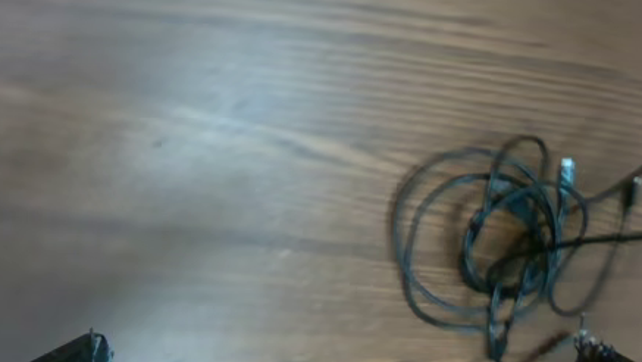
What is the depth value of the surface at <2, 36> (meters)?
Maybe 0.270 meters.

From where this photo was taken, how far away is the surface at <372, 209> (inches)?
The surface at <372, 209> sits about 14.1 inches away.

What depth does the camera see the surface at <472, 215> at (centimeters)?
I'd say 39.3 centimeters.

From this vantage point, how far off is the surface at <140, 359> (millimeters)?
308 millimeters from the camera.

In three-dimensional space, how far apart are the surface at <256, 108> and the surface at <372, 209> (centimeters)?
~11.4 centimeters

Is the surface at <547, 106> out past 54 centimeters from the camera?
No.

